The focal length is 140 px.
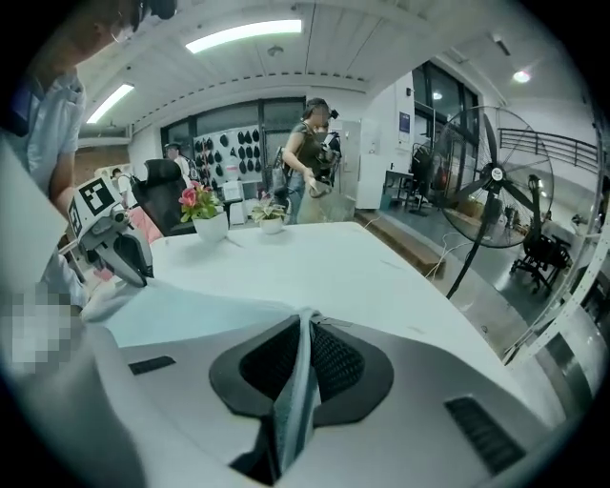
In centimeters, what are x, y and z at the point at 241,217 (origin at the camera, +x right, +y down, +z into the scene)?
(-129.4, -57.7, 272.3)

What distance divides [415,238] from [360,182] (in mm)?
1370

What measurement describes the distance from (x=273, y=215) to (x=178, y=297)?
0.876 ft

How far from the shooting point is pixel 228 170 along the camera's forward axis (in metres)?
2.33

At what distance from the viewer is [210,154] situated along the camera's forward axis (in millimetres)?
2541

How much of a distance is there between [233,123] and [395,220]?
3.67 metres

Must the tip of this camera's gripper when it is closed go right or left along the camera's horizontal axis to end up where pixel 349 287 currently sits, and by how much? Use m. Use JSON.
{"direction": "right", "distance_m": 0.072}

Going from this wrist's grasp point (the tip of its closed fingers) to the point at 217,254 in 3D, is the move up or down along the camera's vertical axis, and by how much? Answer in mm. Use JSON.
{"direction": "up", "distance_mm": 34}

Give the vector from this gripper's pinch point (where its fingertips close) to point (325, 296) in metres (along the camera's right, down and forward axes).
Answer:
(0.034, 0.017, 0.087)

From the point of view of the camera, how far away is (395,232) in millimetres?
1813

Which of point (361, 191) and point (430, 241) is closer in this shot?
point (430, 241)

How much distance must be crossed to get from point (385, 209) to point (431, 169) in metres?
1.59

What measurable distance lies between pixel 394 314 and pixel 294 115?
355.8 centimetres

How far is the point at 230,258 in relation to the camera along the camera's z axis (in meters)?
0.28

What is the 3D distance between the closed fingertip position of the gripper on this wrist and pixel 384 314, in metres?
0.13

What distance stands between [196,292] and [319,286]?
0.20m

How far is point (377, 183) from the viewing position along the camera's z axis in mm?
2377

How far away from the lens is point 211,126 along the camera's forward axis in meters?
2.25

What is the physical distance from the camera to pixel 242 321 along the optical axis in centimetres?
15.4

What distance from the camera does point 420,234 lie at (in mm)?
1566

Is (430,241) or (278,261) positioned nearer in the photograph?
(278,261)

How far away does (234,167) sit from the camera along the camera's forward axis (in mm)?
2345

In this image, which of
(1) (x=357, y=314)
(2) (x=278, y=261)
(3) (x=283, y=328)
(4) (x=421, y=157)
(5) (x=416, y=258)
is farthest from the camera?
(4) (x=421, y=157)

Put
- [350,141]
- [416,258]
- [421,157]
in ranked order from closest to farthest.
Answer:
[416,258] < [350,141] < [421,157]

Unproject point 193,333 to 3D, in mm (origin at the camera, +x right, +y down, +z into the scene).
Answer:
(-139, 107, 134)

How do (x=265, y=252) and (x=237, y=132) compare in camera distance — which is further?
(x=237, y=132)

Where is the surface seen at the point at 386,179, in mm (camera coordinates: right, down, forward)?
(1619, -1349, 2535)
